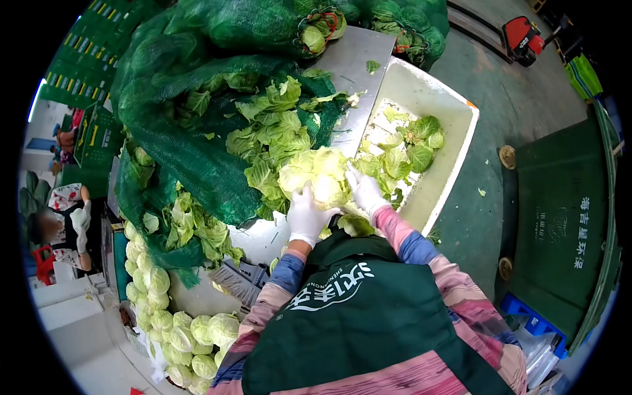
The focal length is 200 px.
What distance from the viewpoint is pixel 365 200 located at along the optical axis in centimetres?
44.9

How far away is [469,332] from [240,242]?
64.0 centimetres

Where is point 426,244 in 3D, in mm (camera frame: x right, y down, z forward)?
(196, 84, 349)

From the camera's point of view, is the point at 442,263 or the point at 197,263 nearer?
the point at 442,263

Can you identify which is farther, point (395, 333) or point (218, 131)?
point (218, 131)

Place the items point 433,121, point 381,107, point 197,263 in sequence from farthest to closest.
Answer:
1. point 381,107
2. point 433,121
3. point 197,263

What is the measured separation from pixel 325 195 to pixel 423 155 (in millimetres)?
644

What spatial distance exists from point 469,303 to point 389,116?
0.967 m

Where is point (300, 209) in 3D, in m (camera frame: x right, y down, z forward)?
(-0.054, 0.018, 0.443)

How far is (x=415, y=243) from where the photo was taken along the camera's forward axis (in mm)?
357

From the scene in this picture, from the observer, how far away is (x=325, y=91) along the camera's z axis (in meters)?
0.516

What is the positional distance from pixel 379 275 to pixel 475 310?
0.519 ft

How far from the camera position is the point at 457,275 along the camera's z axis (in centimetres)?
28.0

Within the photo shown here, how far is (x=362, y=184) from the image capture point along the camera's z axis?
18.36 inches

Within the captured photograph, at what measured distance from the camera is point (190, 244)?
565 mm

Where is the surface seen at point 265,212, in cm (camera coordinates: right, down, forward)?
(-17.5, 3.4, 58.4)

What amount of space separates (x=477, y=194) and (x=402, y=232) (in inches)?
51.27

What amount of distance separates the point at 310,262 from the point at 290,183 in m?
0.219

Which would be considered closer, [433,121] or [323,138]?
[323,138]

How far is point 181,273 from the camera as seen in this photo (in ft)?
2.136

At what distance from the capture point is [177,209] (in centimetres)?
59.0

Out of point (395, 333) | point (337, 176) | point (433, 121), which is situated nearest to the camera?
point (395, 333)

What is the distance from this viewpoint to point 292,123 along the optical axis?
539 millimetres
